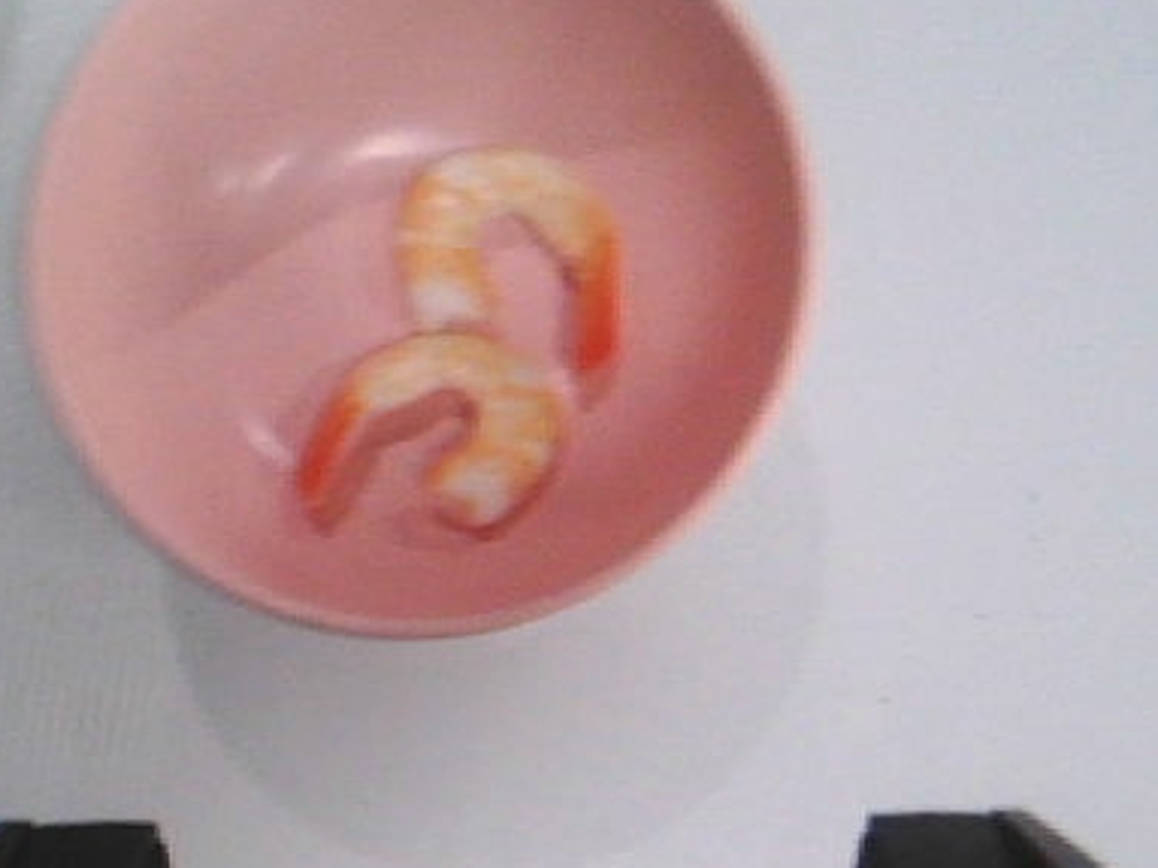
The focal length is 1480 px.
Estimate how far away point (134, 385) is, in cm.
26.9
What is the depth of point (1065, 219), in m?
0.329
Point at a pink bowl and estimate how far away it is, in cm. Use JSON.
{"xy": [158, 261], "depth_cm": 28.1}
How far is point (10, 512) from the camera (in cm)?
30.5
